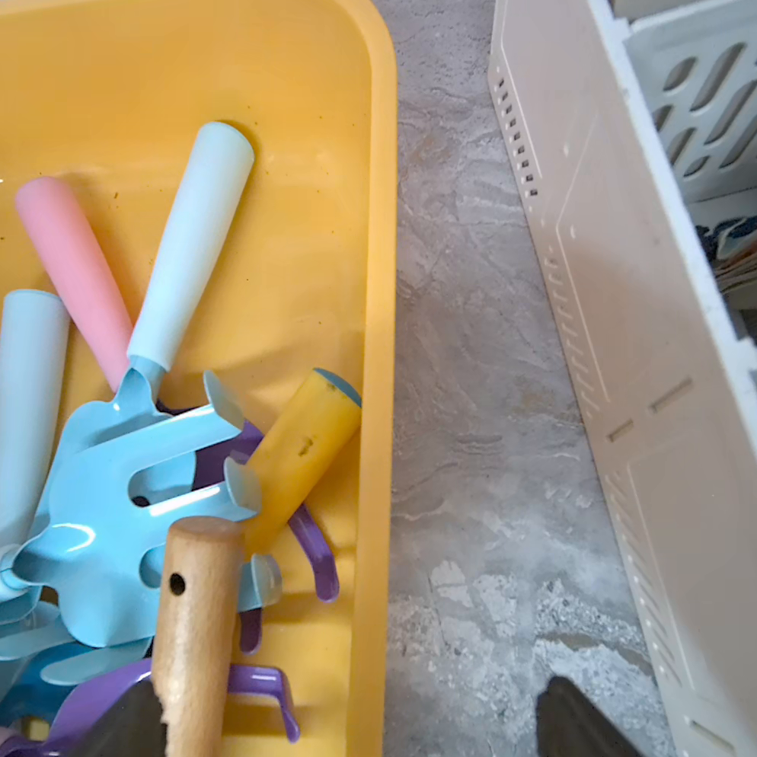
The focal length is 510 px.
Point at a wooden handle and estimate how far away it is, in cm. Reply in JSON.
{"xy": [203, 541], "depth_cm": 14.7}
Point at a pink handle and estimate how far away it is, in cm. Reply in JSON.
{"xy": [51, 213], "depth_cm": 21.7}
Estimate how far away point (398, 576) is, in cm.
19.0
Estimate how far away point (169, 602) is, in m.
0.149
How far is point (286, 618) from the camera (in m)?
0.192
